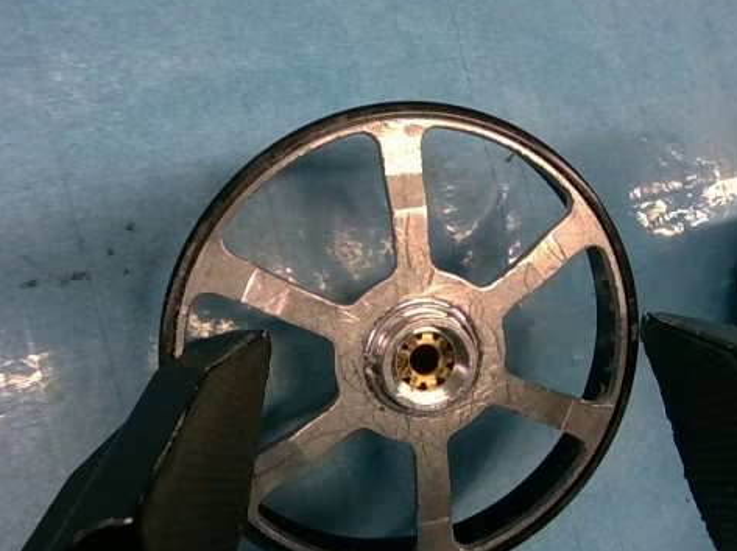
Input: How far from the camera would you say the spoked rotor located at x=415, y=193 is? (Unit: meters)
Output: 0.111
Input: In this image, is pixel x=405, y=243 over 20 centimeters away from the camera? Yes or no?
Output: no
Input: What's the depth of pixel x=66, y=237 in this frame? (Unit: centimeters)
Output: 11.2
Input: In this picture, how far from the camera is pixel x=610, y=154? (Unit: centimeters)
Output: 16.3
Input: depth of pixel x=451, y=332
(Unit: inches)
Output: 4.4
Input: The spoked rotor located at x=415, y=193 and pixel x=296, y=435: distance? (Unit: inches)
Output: 1.9
